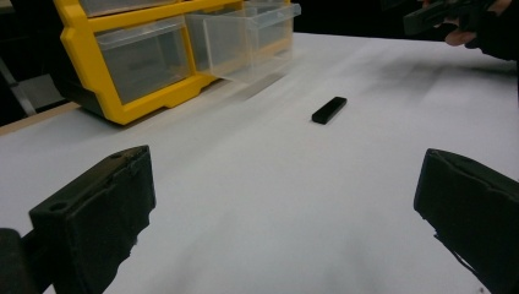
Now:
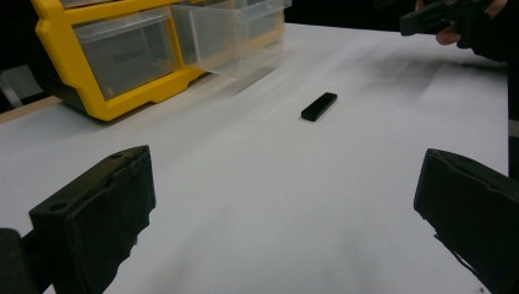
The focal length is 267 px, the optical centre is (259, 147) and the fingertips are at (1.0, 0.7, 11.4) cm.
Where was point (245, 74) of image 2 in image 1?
[256, 79]
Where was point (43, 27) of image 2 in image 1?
[68, 34]
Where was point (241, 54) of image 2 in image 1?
[252, 61]
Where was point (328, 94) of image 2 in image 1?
[338, 98]
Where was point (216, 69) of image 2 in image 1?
[227, 75]
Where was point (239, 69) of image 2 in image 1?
[250, 75]
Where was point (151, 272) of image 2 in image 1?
[156, 274]
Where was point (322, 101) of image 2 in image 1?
[332, 104]
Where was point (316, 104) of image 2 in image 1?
[326, 108]
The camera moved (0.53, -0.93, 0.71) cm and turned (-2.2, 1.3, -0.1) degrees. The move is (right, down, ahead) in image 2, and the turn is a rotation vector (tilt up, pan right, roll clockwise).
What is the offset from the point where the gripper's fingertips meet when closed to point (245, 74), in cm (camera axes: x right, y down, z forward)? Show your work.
Same point in image 1: (256, 79)
Lens distortion: small
Without the rotation = (256, 79) rotated by (2.2, -1.3, 0.1) degrees = (250, 68)
Shift in y = 68 - 74 = -6 px, too small to triangulate
Depth by eye ≈ 34.5 cm
Right of the camera = (x - centre x) × depth / focal length = (245 - 259) × 34.5 / 267 = -1.8 cm
Down from the camera = (y - centre y) × depth / focal length = (74 - 147) × 34.5 / 267 = -9.4 cm
From the fingertips = (right, down, depth) - fingertips = (-1.8, -9.4, 34.5) - (1.0, 0.7, 11.4) = (-2.8, -10.1, 23.1) cm
Between the fingers? no
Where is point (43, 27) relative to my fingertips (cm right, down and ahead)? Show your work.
Same point in image 1: (68, 34)
Lens distortion: small
Without the rotation = (68, 34) rotated by (2.2, -1.3, 0.1) degrees = (55, 19)
Shift in x = 55 - 43 = 12 px
Pixels from centre = 55 - 259 = -204 px
Depth = (focal length × move right - pixels from centre × move ahead) / shift = (267 × 0.53 - (-204) × 0.71) / 12 = (141.51 - (-144.84)) / 12 = 286.35 / 12 = 23.9 cm
Right of the camera ≈ -19.6 cm
Down from the camera ≈ -10.8 cm
From the fingertips = (right, down, depth) - fingertips = (-19.6, -10.8, 23.9) - (1.0, 0.7, 11.4) = (-20.6, -11.5, 12.5) cm
Between the fingers? no
